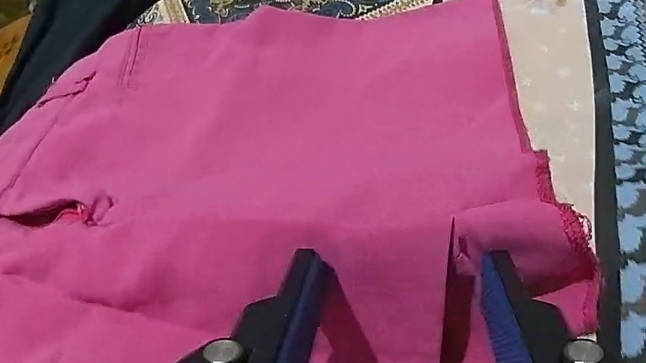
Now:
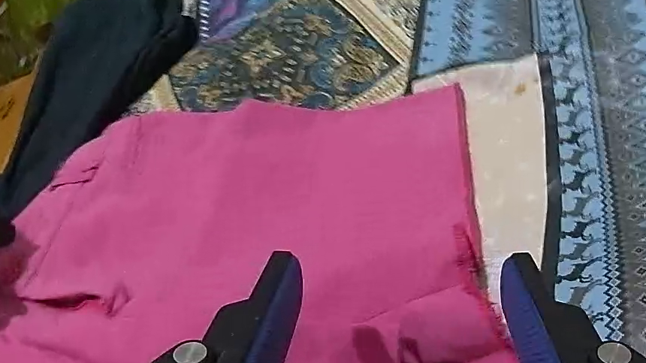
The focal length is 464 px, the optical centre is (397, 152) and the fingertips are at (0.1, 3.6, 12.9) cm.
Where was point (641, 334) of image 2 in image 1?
out of view
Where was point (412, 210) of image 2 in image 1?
[445, 109]
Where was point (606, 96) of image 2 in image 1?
out of view
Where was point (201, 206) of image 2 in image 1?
[204, 115]
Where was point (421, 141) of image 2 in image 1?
[454, 47]
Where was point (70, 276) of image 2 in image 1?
[49, 188]
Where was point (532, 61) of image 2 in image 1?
out of view
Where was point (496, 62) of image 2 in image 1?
out of view
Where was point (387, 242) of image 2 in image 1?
[416, 141]
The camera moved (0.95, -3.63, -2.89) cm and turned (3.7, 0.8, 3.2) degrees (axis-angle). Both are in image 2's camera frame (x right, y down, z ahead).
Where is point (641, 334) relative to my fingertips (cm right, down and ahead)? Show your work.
Same point in image 1: out of view, so can't triangulate
Depth ≈ 14.1 cm
Right of the camera ≈ 8.8 cm
Down from the camera ≈ 6.5 cm
Offset = (right, down, depth) - fingertips = (8.8, 6.5, 14.1) - (0.1, 3.6, 12.9) = (8.7, 2.9, 1.2) cm
Between the fingers? no
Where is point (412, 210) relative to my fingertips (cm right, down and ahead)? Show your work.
Same point in image 1: (445, 109)
Lens distortion: small
With the camera's turn undone = (445, 109) rotated by (-3.7, -0.8, -3.2) degrees = (437, 137)
Disparity in y = 137 - 210 = -73 px
Pixels from centre = 137 - 152 = -15 px
Depth = (focal length × move down - pixels from centre × move ahead) / disparity = (464 × (-3.63) - (-15) × (-2.89)) / (-73) = (-1684.32 - 43.35) / (-73) = -1727.67 / (-73) = 23.7 cm
Right of the camera = (x - centre x) × depth / focal length = (412 - 397) × 23.7 / 464 = 0.8 cm
Down from the camera = (y - centre y) × depth / focal length = (210 - 152) × 23.7 / 464 = 3.0 cm
Offset = (right, down, depth) - fingertips = (0.8, 3.0, 23.7) - (0.1, 3.6, 12.9) = (0.7, -0.6, 10.8) cm
Between the fingers? no
